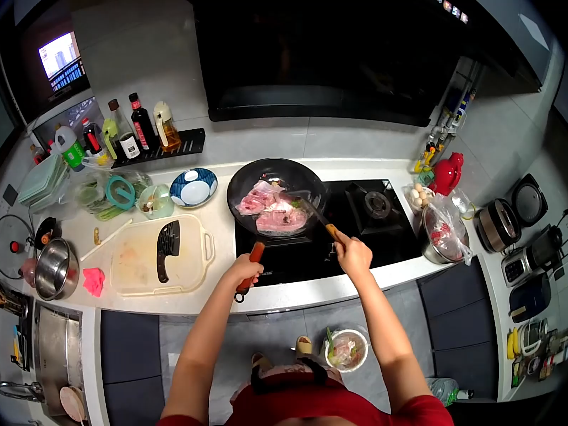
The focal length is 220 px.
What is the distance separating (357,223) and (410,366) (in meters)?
0.632

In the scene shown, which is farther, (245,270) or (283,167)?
(283,167)

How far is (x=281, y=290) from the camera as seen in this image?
697mm

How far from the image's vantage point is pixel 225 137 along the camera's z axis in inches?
32.92

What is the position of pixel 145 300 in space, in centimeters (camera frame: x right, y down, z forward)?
(-47.6, 30.4, 60.1)

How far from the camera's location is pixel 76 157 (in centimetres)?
67.8

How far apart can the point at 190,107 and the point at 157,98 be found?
0.127m

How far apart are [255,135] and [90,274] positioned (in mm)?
904

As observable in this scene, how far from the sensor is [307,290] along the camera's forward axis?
704 millimetres

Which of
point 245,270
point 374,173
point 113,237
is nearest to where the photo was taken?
point 245,270

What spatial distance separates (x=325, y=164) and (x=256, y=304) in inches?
25.98

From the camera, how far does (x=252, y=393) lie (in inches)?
15.14

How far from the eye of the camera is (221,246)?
2.490ft

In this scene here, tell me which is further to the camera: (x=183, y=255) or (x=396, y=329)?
(x=183, y=255)

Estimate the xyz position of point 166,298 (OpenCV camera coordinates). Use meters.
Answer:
(-0.393, 0.292, 0.620)

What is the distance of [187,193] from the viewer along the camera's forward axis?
0.824 metres

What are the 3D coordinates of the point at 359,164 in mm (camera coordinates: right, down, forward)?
(372, -238, 1013)

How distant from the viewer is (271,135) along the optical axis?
0.874 metres

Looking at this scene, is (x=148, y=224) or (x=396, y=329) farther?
(x=148, y=224)

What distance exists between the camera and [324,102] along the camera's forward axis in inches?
32.75

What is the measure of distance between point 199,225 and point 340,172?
648 millimetres

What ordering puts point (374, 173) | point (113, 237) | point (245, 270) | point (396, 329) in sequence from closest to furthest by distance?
point (396, 329), point (245, 270), point (113, 237), point (374, 173)

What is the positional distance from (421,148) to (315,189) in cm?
71.0
